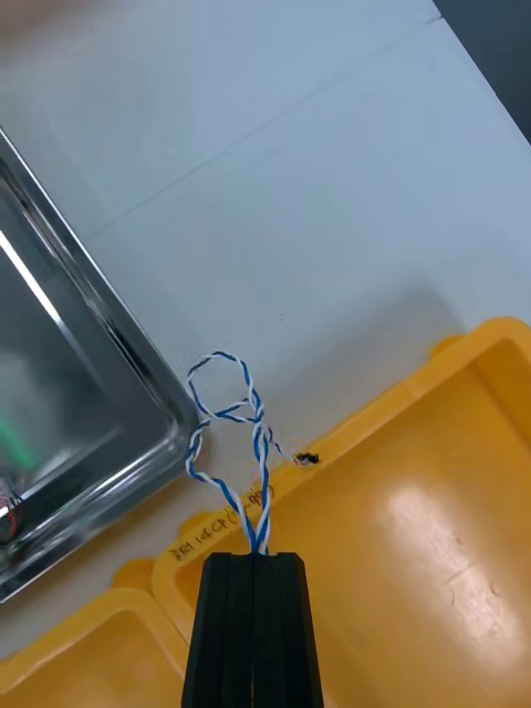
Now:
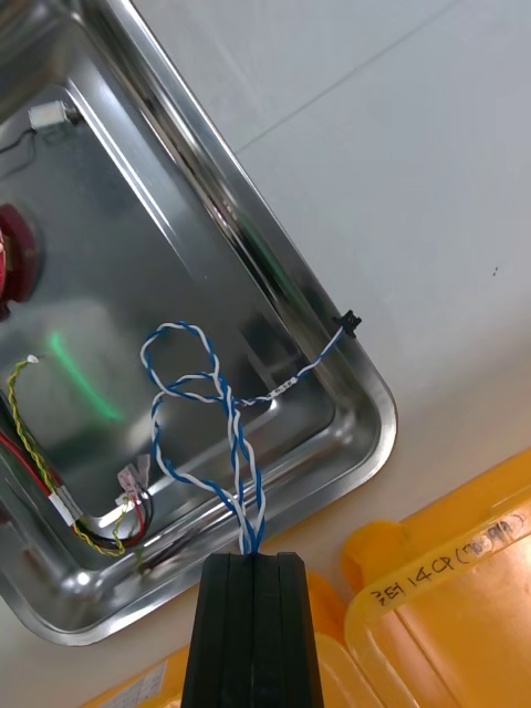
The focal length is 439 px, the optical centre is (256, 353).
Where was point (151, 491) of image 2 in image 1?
[23, 497]
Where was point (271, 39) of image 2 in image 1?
[116, 159]
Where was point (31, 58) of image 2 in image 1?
out of view
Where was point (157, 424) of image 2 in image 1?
[29, 440]
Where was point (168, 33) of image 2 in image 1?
[42, 153]
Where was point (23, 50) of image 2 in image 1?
out of view
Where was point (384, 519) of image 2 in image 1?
[209, 510]
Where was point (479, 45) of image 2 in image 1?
[258, 167]
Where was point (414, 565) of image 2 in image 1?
[199, 528]
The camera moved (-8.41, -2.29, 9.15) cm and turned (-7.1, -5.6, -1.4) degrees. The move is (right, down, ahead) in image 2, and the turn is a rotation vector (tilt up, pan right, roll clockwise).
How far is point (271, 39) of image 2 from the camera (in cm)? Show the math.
Same point in image 1: (116, 159)
Lens distortion: too large to triangulate
Depth ≈ 24.8 cm
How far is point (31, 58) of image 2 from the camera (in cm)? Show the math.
Same point in image 1: out of view, so can't triangulate
Depth ≈ 25.7 cm
